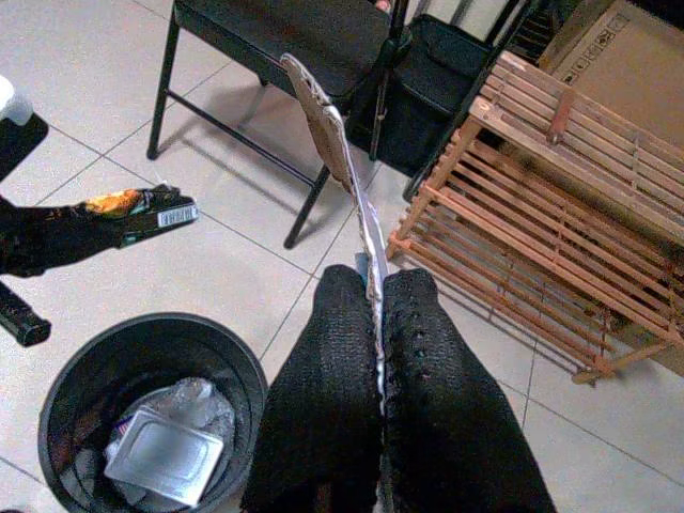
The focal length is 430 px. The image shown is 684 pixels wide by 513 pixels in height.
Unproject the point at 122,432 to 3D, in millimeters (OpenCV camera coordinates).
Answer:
(-341, 281, 664)

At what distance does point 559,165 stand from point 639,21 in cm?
31.3

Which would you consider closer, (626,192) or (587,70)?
(626,192)

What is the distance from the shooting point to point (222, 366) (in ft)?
2.139

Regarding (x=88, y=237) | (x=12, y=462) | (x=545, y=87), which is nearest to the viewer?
(x=88, y=237)

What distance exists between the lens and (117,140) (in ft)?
3.217

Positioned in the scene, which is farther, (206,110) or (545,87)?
(206,110)

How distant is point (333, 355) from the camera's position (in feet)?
0.211

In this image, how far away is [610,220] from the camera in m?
0.926

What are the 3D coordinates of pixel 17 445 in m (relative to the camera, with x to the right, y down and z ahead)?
(-0.487, 0.291, 0.645)

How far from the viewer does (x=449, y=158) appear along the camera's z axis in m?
0.764

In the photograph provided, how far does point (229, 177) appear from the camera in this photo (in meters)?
1.015

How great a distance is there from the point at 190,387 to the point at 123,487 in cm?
16.3

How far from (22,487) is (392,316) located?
0.793 m

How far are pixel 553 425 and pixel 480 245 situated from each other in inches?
17.04

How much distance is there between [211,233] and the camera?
0.925 meters

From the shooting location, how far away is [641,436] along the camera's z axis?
94.3 centimetres

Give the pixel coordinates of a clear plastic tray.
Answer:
[164, 455]
